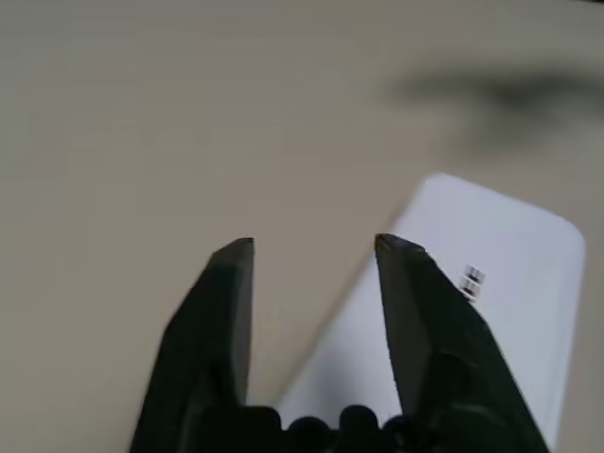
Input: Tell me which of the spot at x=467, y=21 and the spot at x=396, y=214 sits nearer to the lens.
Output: the spot at x=396, y=214
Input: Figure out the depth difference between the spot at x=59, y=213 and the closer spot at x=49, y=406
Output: 6.9 cm
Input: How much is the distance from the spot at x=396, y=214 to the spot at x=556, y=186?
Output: 12.4 cm
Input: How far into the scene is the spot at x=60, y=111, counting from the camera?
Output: 29.7 cm
